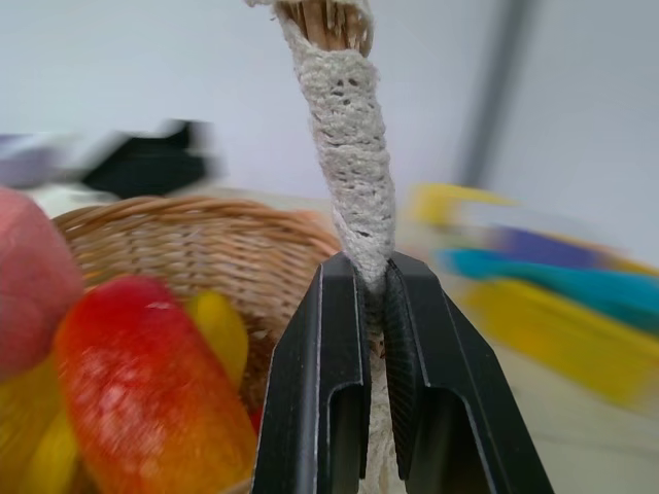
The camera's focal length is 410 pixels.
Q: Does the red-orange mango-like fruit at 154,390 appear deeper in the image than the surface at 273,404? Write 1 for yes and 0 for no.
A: 1
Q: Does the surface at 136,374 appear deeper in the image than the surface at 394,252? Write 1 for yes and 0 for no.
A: 1
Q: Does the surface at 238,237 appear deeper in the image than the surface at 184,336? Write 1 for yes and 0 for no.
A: 1
